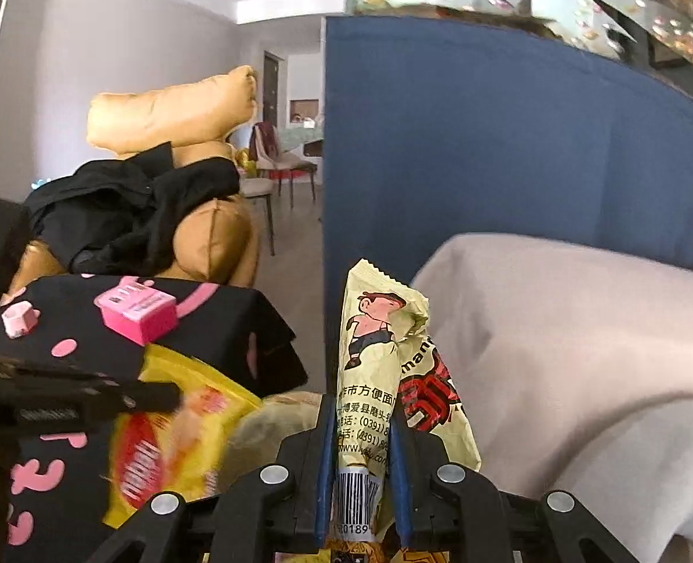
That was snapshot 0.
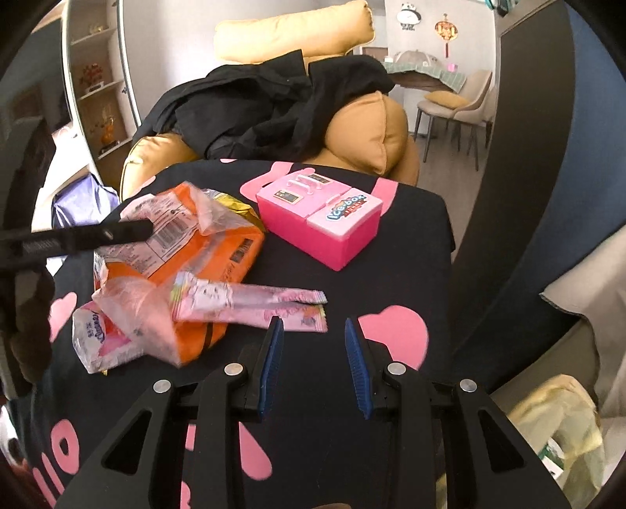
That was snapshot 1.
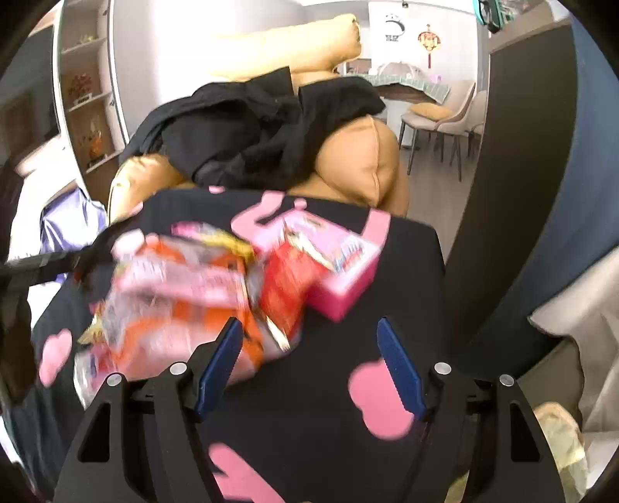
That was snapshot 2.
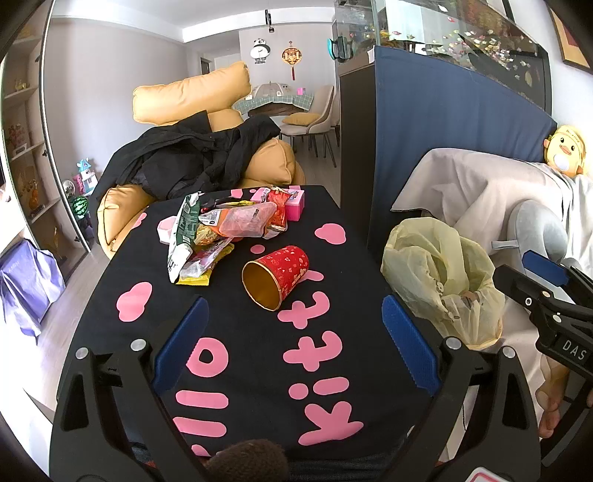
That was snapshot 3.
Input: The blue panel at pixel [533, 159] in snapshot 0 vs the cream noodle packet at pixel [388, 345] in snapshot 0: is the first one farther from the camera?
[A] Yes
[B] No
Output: [A] Yes
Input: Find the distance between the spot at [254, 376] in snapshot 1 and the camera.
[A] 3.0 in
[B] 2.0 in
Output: [A] 3.0 in
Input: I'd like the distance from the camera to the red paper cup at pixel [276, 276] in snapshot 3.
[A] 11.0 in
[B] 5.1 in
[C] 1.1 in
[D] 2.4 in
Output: [A] 11.0 in
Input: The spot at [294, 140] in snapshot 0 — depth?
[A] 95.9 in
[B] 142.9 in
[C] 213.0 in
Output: [A] 95.9 in
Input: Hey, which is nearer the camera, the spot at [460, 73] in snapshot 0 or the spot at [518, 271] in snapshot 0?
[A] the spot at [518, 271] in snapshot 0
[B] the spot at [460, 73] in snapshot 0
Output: [A] the spot at [518, 271] in snapshot 0
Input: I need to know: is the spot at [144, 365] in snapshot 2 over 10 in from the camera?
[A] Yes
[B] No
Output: [B] No
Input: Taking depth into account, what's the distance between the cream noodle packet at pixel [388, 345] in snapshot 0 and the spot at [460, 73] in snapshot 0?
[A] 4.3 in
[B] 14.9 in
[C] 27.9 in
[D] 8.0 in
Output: [B] 14.9 in
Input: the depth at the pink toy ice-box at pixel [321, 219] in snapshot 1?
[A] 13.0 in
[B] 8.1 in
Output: [B] 8.1 in
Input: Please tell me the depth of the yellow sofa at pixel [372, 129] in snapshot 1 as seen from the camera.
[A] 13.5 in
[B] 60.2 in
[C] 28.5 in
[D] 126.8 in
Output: [A] 13.5 in
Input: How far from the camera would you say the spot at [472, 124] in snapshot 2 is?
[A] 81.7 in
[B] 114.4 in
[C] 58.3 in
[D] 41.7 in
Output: [C] 58.3 in
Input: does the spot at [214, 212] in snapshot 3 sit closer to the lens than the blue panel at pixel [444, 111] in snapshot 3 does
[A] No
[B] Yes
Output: [B] Yes
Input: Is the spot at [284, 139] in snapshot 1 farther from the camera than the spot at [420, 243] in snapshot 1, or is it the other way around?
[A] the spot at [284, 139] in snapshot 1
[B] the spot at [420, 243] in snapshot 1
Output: [A] the spot at [284, 139] in snapshot 1
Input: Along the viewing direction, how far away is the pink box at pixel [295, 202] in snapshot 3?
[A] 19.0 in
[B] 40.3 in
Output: [A] 19.0 in
